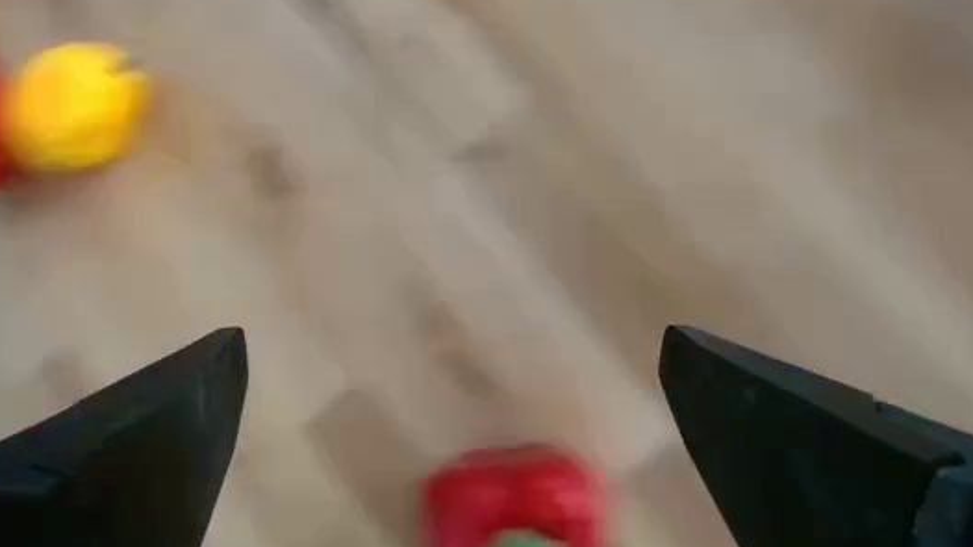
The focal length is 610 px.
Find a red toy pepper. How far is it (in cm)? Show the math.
Location: (523, 488)
Endpoints: (425, 514), (601, 514)
Size in pixels = 601 - 425 = 176 px
Physical size ≈ 5.7 cm
Distance from the camera = focal length × physical size / size in pixels = 610 × 5.7 / 176 = 19.8 cm
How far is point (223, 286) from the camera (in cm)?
29.9
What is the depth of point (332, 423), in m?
0.28
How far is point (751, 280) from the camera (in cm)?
23.2
